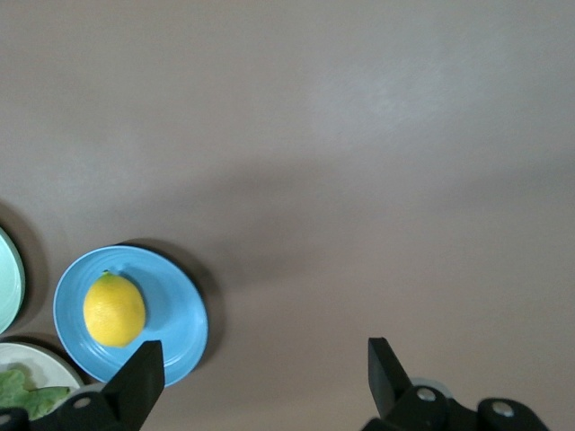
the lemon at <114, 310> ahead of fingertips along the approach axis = 8.9in
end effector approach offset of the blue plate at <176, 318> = 10.6in
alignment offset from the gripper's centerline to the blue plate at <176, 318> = left: 5.2in; down: 4.0in
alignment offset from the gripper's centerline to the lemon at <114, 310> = left: 7.4in; down: 2.9in
